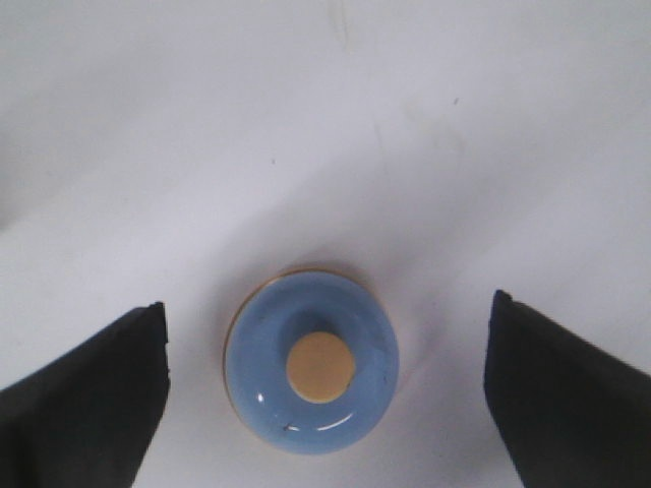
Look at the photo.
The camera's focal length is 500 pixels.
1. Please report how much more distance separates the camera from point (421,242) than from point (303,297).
Approximately 0.033 meters
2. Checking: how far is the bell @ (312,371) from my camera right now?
Approximately 0.150 meters
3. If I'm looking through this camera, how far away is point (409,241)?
Approximately 0.199 meters
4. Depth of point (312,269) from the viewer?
Approximately 0.194 meters
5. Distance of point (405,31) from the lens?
Approximately 0.215 meters
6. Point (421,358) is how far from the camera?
Approximately 0.190 meters
